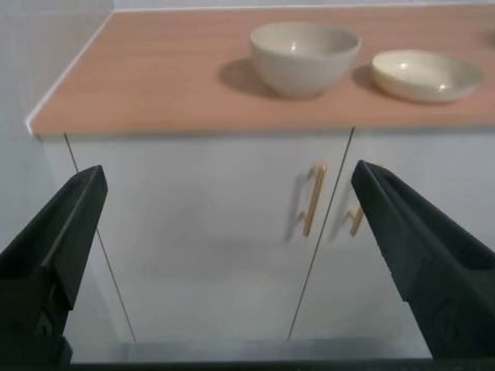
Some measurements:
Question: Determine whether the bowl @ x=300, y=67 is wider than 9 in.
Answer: no

